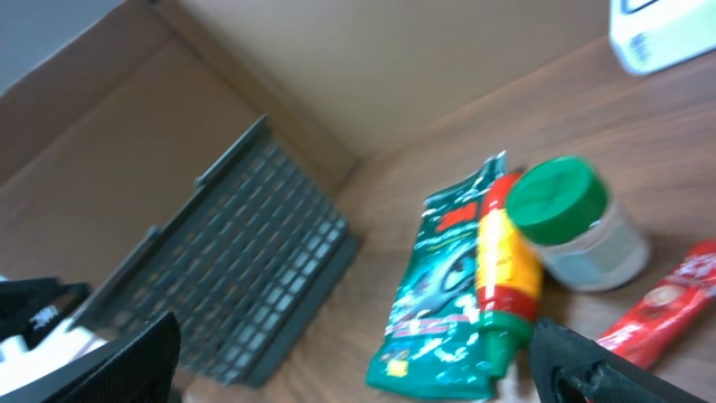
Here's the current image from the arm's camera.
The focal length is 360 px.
For an arm entering from the right edge of the camera's view, which of the small red packet @ (660, 317) or the teal pack @ (429, 363) is first in line? Answer: The small red packet.
From the camera's point of view, which way should the gripper move to get away from the teal pack @ (429, 363), right or left? Answer: Left.
If something moved straight from the lens to each object at the same pace, which trip, to the small red packet @ (660, 317) or the teal pack @ (429, 363), would be slower? Answer: The teal pack.
